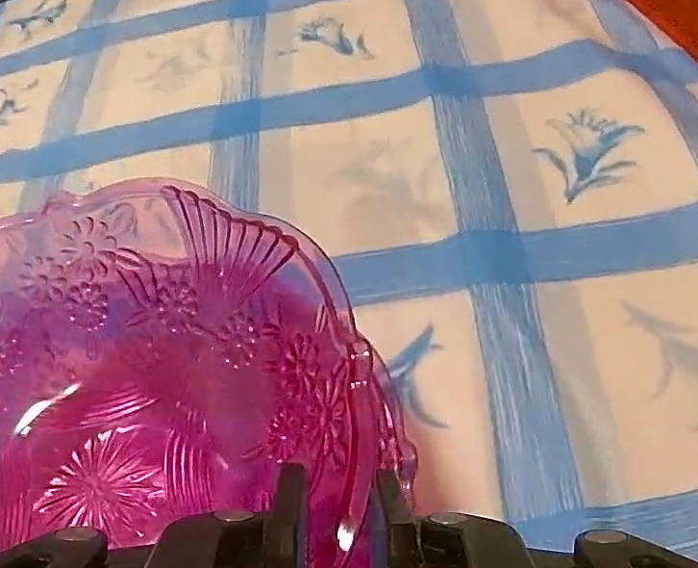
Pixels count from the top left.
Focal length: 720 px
Guess how far pixel [189, 225] is from the lens. Answer in inches.

7.7 in

I want to know how far pixel [544, 303] is from the camera. Answer in inches.

10.6 in

distance from camera to pixel [86, 310]? Answer in inches.

8.3 in

